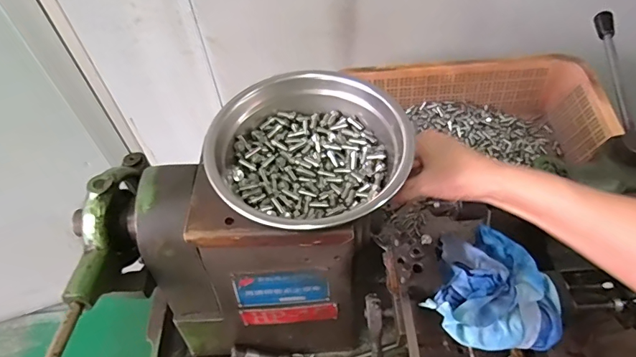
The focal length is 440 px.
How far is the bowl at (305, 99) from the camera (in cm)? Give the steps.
Endpoints: (201, 149), (415, 149)
True span ≈ 19.1 cm
Span in pixels = 415 − 201 = 214 px
Distance from the camera = focal length × true span ÷ span in pixels = 440 × 19.1 ÷ 214 = 39.3 cm
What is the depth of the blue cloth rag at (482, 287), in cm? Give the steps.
Endpoints: (419, 304), (562, 304)
True span ≈ 13.0 cm
Span in pixels = 562 − 419 = 143 px
Distance from the camera = focal length × true span ÷ span in pixels = 440 × 13.0 ÷ 143 = 40.0 cm
